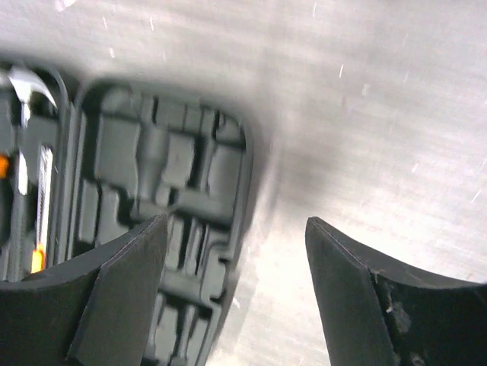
Should a planner that only sees the left half of the picture be able to grasp the hammer at (x=26, y=81)? Yes.
With x growing to the right, is centre_x minus the hammer at (x=26, y=81)'s x less than zero? No.
